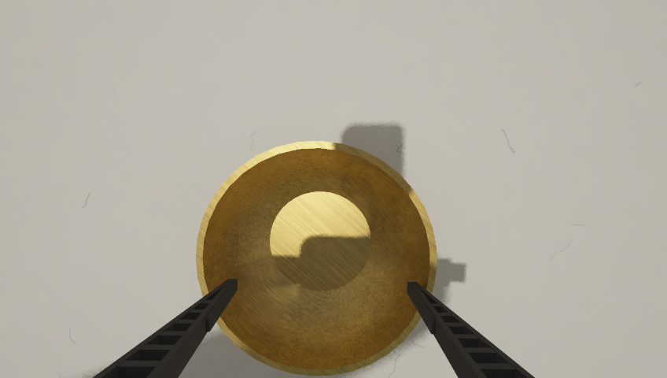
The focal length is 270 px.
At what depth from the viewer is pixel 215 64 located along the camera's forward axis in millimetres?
148

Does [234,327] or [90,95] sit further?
[90,95]

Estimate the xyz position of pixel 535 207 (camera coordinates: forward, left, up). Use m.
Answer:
(0.152, -0.111, -0.010)

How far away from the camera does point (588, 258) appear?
0.154 metres

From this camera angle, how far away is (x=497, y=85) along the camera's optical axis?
14.6 cm

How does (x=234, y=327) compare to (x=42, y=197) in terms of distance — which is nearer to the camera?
(x=234, y=327)

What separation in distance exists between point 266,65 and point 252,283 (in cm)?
11.6

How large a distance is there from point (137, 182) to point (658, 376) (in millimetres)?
319

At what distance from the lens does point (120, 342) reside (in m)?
0.163

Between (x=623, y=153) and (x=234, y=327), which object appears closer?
(x=234, y=327)

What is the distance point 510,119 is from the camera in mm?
148

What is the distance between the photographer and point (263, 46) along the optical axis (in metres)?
0.146

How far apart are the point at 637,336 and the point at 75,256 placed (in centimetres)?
32.6

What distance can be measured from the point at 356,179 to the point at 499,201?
3.23 inches

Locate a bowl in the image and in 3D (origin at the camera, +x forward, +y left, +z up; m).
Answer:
(317,257), at (0.152, 0.009, -0.038)

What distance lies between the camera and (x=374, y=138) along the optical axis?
15.0cm

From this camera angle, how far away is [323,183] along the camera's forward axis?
0.145 meters

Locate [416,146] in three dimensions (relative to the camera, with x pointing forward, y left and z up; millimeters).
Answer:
(150, -45, 23)
